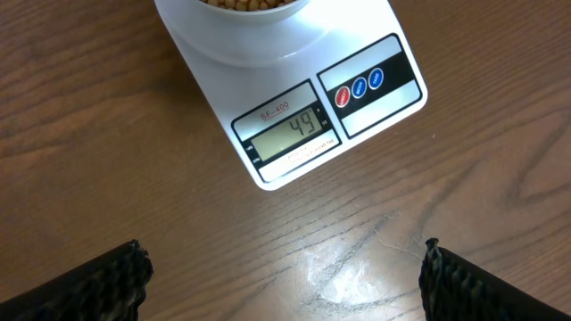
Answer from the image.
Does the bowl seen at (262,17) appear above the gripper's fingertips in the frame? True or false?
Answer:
True.
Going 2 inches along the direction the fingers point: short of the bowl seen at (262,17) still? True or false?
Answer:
True.
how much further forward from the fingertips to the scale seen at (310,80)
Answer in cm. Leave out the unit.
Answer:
14.7
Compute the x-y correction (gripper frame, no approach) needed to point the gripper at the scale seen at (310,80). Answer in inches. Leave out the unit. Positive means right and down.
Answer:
(+0.7, -1.2)
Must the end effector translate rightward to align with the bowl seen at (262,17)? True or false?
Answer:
False.
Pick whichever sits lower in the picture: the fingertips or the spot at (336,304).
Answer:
The spot at (336,304).
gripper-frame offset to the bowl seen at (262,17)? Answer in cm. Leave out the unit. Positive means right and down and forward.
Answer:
(-1.5, -7.4, +12.3)
